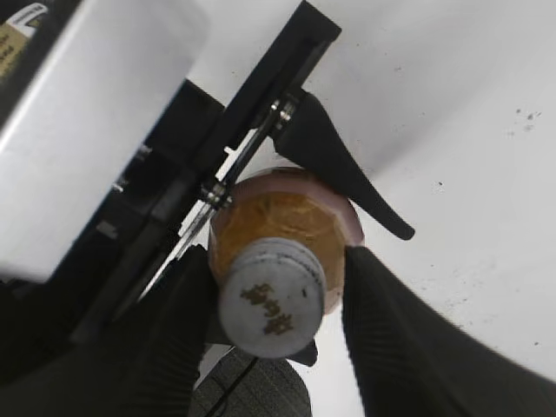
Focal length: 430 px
measured fingertip distance to the cap located at column 271, row 298	0.8 centimeters
